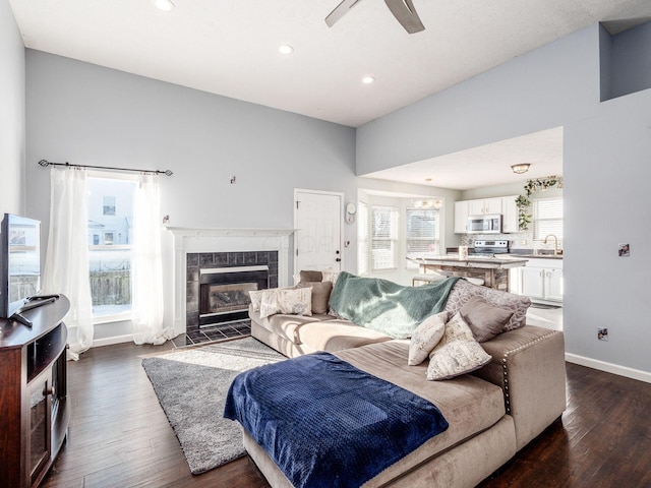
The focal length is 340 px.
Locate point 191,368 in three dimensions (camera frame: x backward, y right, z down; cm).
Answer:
(-330, -129, 121)

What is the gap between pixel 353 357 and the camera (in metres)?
2.30

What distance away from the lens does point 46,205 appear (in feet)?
12.2

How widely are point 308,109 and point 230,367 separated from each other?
3.98 meters

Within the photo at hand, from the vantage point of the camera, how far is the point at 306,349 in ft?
10.5

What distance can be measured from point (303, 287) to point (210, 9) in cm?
289

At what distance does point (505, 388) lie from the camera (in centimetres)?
196

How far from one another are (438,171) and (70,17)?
199 inches

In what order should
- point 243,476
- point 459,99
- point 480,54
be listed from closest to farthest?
point 243,476
point 480,54
point 459,99

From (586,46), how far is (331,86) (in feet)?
9.06

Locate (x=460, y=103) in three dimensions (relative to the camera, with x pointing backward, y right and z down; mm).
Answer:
(-4406, 1743, -1822)

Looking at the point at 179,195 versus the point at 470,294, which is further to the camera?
the point at 179,195

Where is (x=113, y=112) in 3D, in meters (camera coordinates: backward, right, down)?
(-4.10, -2.55, -1.58)

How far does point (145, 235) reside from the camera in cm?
416

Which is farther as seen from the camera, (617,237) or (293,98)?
(293,98)

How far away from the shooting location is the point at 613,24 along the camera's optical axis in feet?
10.8

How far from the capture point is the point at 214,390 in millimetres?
2814

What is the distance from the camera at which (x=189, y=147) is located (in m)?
4.60

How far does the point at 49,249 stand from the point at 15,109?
140cm

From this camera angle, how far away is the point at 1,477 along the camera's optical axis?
148cm

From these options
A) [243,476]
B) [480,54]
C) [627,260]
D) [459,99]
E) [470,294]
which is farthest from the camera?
[459,99]

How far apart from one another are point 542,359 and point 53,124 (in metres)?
5.10

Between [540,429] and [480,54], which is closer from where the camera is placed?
[540,429]
